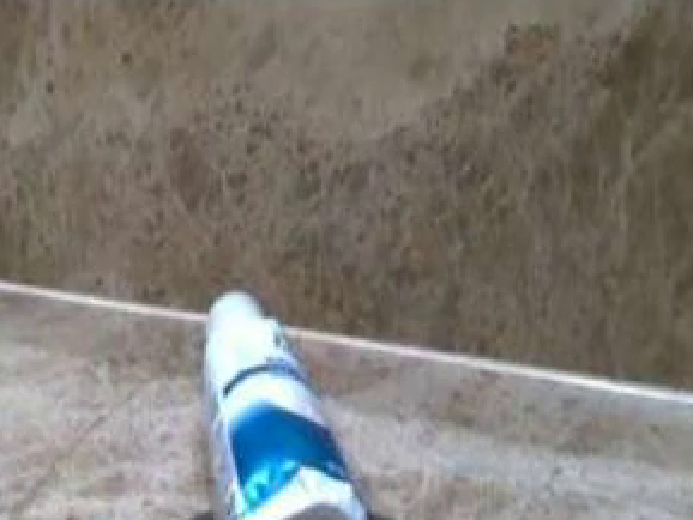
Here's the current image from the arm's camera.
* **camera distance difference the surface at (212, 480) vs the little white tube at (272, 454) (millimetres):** 56
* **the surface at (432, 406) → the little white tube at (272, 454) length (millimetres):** 113
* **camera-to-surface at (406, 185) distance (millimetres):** 339
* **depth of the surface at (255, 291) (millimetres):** 368
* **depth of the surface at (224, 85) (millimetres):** 353
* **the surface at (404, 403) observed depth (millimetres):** 319
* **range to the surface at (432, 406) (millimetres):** 317
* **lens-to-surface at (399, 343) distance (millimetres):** 353
